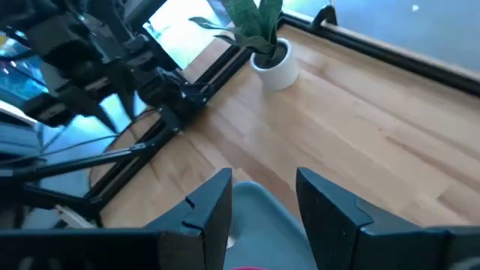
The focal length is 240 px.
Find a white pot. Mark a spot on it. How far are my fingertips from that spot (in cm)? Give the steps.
Where the fingertips would meet: pixel (268, 176), depth ≈ 10.9 cm
White pot: pixel (279, 76), depth ≈ 54.0 cm
Forward = object depth - fingertip depth = 54.0 - 10.9 = 43.1 cm
Right of the fingertips ≈ 6.6 cm
Down from the fingertips ≈ -14.9 cm
Straight-line distance = √(forward² + right² + down²) = √(43.1² + 6.6² + (-14.9)²) = 46.1 cm
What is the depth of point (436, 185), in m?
0.372
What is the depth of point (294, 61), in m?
0.550
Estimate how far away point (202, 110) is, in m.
0.661
